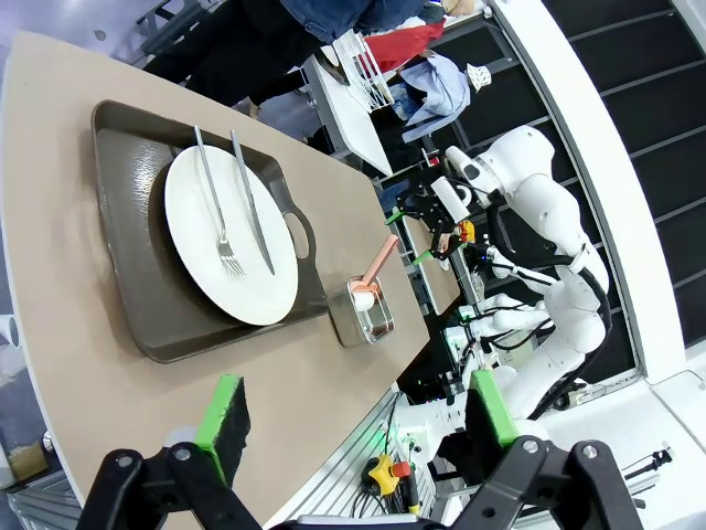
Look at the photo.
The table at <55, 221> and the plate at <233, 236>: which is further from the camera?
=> The plate
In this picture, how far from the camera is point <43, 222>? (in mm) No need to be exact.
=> 273 millimeters
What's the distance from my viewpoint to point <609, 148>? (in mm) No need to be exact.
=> 3958 millimeters
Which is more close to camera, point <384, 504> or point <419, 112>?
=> Point <384, 504>
